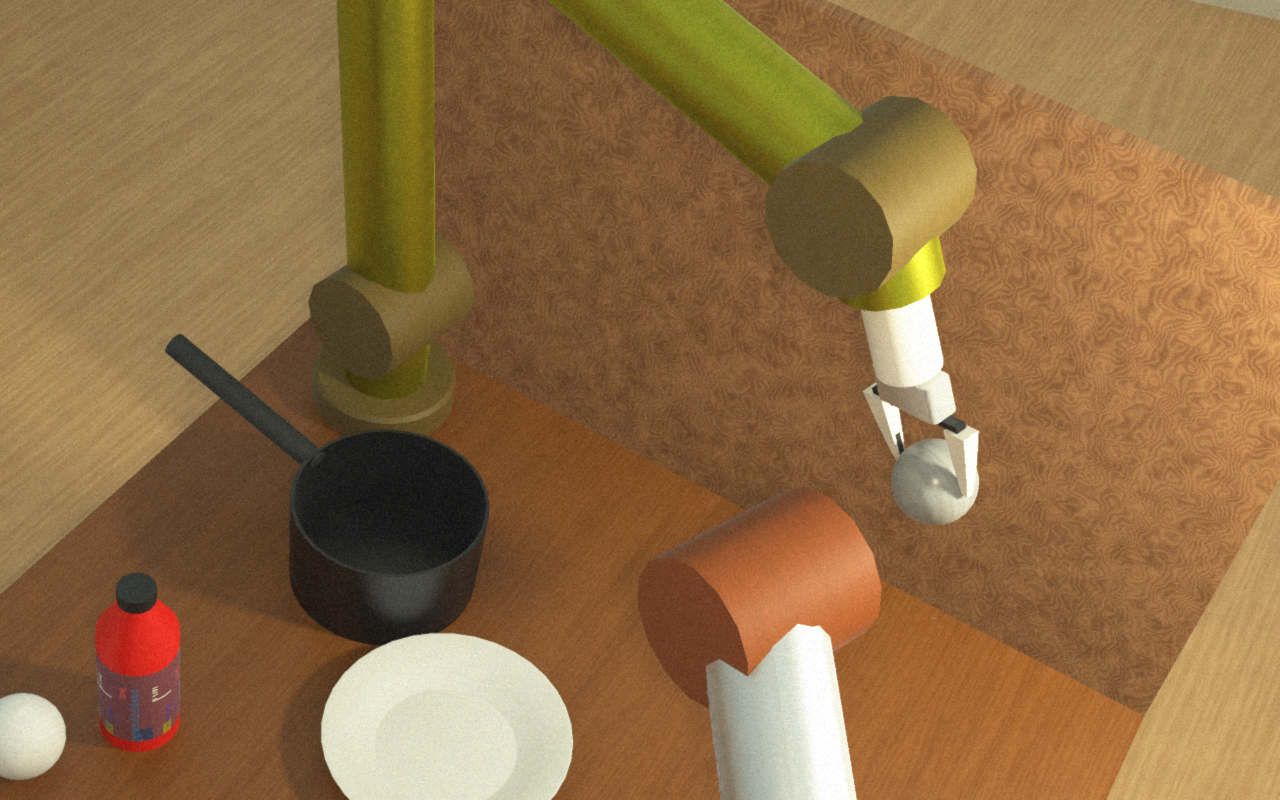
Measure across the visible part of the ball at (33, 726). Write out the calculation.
Real size ≈ 6.3 cm
Edge pixels: (33, 694), (33, 777)
Size in pixels = 777 - 694 = 83 px
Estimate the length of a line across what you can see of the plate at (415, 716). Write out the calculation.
Real size ≈ 20.2 cm
Edge pixels: (323, 716), (568, 716)
Size in pixels = 568 - 323 = 245 px
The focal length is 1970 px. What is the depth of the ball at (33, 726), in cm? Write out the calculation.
Distance = focal length * real size / size in pixels = 1970 * 6.3 / 83 = 149.5 cm
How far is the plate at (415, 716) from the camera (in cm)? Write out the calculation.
Distance = focal length * real size / size in pixels = 1970 * 20.2 / 245 = 162.4 cm
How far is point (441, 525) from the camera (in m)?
1.798
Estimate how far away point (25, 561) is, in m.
2.510
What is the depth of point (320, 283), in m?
1.780
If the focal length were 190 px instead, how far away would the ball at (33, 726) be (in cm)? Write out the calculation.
Distance = focal length * real size / size in pixels = 190 * 6.3 / 83 = 14.4 cm
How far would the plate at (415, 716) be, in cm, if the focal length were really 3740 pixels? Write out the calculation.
Distance = focal length * real size / size in pixels = 3740 * 20.2 / 245 = 308.4 cm
